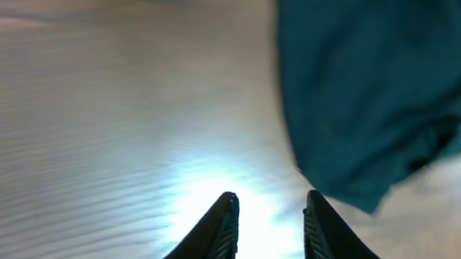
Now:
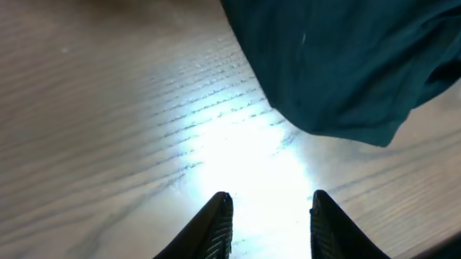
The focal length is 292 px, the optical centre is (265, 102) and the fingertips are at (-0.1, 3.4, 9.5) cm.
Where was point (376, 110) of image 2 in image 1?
[368, 184]
